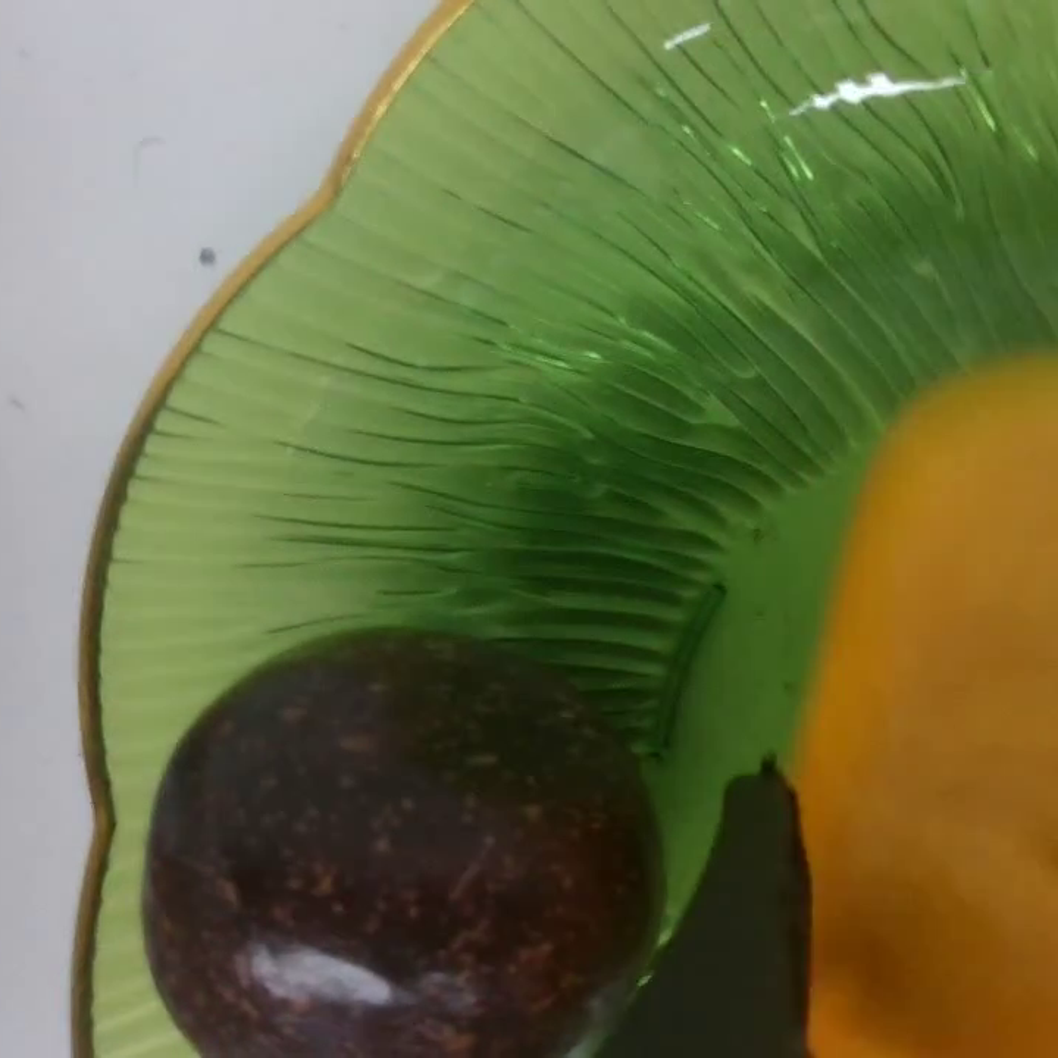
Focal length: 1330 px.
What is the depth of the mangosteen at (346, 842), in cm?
16.2
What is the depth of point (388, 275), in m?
0.18
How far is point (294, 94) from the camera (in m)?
0.24
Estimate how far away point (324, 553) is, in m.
0.19
